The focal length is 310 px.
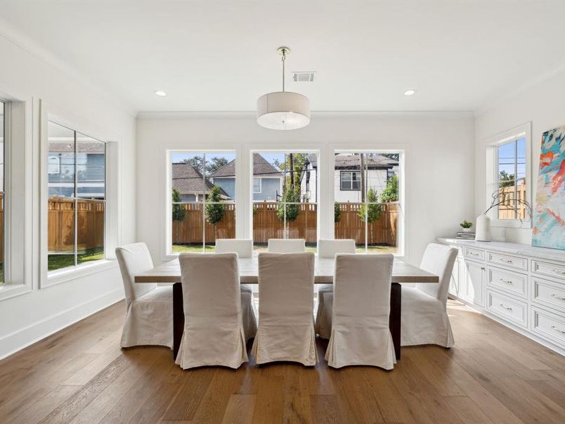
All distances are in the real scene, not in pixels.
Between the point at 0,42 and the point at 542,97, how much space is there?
5180 millimetres

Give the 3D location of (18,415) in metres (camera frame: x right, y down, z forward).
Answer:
(-1.53, 1.19, 1.87)

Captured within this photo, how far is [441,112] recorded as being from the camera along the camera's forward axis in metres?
4.55

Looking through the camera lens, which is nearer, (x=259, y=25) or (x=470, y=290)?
(x=259, y=25)

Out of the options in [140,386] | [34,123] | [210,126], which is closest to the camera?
[140,386]

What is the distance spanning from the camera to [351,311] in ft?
7.73

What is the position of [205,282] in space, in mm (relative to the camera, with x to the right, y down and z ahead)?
(-570, 522, 2337)

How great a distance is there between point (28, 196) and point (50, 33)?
1.42 meters

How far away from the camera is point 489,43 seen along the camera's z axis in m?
2.69

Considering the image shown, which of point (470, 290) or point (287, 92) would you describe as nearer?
point (287, 92)

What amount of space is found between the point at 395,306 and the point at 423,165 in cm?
287

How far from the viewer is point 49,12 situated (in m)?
2.43

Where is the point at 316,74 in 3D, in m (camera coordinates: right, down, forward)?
(0.37, -1.48, 3.36)

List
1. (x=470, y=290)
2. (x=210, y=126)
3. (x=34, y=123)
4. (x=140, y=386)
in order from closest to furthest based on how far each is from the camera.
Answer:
(x=140, y=386) → (x=34, y=123) → (x=470, y=290) → (x=210, y=126)

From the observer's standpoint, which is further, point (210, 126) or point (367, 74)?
point (210, 126)

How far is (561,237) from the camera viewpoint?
114 inches

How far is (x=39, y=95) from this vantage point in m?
3.03

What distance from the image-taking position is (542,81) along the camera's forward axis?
331 centimetres

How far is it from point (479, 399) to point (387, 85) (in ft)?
10.5

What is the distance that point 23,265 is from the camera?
2835 millimetres

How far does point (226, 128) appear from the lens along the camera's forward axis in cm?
478

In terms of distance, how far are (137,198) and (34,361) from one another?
2673 mm

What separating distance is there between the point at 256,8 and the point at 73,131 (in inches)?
103
